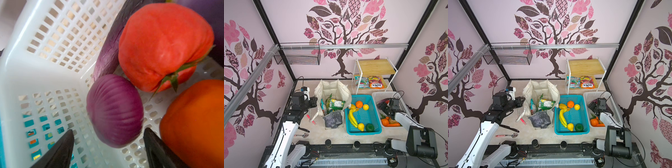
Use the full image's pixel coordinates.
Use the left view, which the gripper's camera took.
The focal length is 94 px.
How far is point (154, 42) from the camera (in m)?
0.064
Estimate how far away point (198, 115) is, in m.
0.066
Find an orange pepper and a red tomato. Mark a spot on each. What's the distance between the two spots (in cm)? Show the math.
Orange pepper: pixel (204, 123), depth ≈ 6.2 cm
Red tomato: pixel (164, 46), depth ≈ 6.2 cm
Offset in the image plane ≈ 5.4 cm
Depth offset = 6.2 - 6.2 = 0.0 cm
Distance = sqrt(offset in the image plane^2 + depth offset^2) = sqrt(5.4^2 + 0.0^2) = 5.4 cm
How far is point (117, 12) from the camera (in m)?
0.130
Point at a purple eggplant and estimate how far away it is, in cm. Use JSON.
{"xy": [108, 50], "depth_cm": 12.4}
